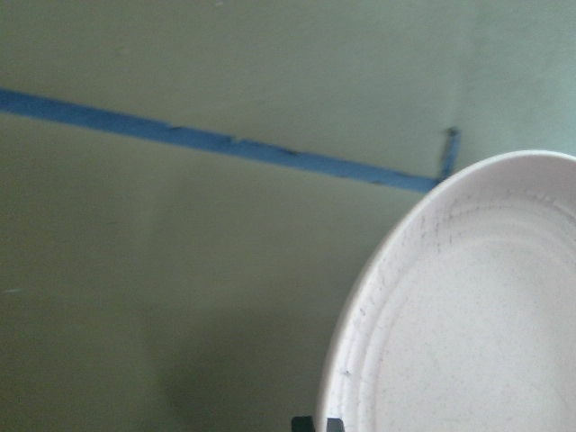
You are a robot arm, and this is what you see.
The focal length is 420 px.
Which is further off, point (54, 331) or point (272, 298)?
It would be point (272, 298).
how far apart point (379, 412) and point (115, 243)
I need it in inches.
roughly 5.5 inches
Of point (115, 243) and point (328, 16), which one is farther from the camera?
My answer is point (328, 16).
